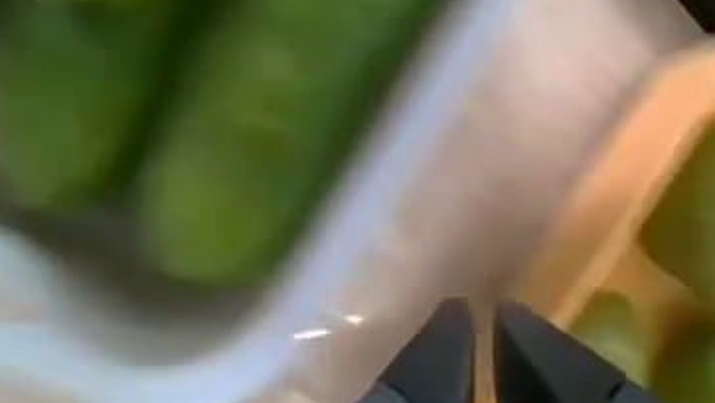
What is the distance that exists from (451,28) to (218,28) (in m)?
0.05

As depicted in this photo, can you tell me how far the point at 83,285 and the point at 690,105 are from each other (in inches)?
6.54

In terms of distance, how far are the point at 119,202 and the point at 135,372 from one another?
0.184 ft

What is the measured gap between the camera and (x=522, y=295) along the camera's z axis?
20.6 cm

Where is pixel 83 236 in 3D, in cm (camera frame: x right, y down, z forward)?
(-6.8, 0.9, 17.0)

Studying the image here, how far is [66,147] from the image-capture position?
0.14 meters

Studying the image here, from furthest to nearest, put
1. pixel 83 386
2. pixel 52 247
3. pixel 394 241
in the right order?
pixel 394 241, pixel 52 247, pixel 83 386

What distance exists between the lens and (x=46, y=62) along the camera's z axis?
0.14 m

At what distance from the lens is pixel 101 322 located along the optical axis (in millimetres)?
135

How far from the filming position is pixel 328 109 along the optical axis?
137 mm

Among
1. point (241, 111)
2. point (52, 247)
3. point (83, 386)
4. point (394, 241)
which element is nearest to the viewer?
point (83, 386)

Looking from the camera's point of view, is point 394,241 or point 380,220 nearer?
point 380,220

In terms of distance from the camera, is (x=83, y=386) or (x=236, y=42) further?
(x=236, y=42)

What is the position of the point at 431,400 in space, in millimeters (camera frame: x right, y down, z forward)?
(8, 21, 68)

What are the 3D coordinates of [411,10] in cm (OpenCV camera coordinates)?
(1.2, -4.0, 13.5)

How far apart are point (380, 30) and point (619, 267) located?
13.9 cm

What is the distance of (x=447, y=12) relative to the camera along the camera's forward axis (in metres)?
0.14

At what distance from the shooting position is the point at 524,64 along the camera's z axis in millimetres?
212

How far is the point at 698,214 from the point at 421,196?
0.09 m

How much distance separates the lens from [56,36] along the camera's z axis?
0.14m

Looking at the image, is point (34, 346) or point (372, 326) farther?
point (372, 326)

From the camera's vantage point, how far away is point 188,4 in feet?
0.48

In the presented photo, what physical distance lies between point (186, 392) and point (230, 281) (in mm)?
29
